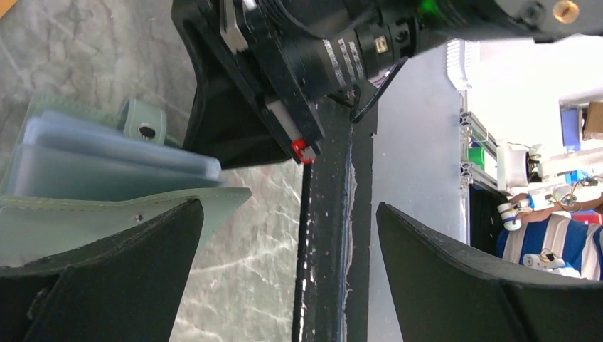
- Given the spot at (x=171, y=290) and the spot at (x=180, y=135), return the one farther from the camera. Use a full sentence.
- Between the spot at (x=171, y=290) and the spot at (x=180, y=135), the one lying at greater depth is the spot at (x=180, y=135).
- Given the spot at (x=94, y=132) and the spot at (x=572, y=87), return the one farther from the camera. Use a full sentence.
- Between the spot at (x=94, y=132) and the spot at (x=572, y=87), the one lying at greater depth is the spot at (x=572, y=87).
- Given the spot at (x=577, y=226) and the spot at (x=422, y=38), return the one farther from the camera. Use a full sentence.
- Between the spot at (x=577, y=226) and the spot at (x=422, y=38), the one lying at greater depth is the spot at (x=577, y=226).
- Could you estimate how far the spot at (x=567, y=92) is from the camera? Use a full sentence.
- The z-distance from the camera to the spot at (x=567, y=92) is 68.0 in.
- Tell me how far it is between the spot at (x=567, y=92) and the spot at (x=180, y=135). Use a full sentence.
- The distance from the spot at (x=567, y=92) to the spot at (x=180, y=135) is 88.3 in.
